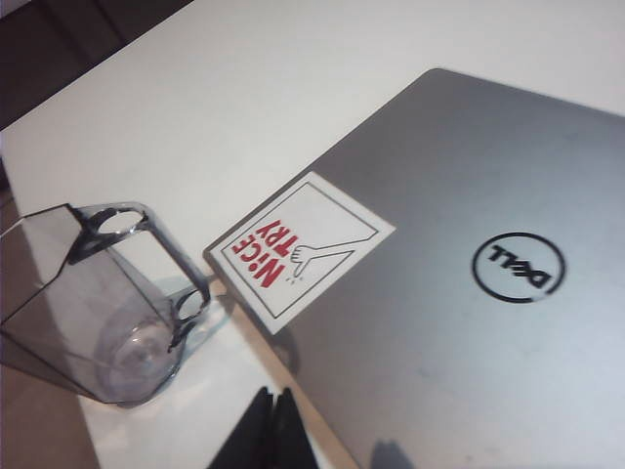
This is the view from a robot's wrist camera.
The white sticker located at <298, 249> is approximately 9 cm in width.
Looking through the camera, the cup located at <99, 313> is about 23 cm away.
